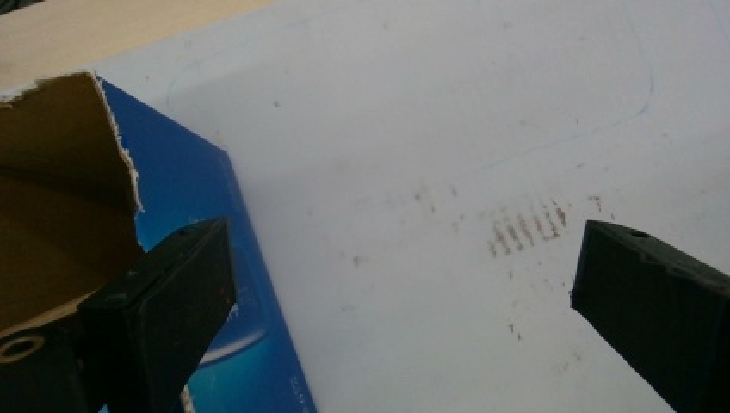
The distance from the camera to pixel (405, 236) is 32.3 centimetres.
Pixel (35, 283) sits 21.5 centimetres from the camera.
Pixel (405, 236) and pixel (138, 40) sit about 31.2 centimetres from each other.
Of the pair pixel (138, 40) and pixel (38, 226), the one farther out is pixel (138, 40).
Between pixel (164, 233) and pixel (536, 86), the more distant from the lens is pixel (536, 86).
